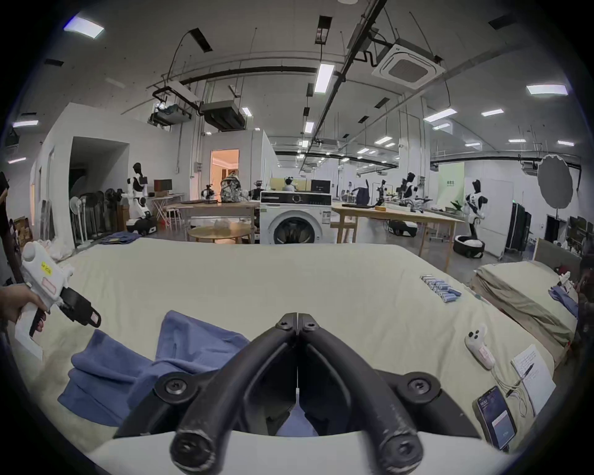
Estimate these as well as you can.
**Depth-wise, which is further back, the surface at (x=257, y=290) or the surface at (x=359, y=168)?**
surface at (x=359, y=168)

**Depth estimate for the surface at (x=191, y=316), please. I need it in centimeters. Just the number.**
36.3

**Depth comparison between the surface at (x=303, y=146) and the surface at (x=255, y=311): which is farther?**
surface at (x=303, y=146)

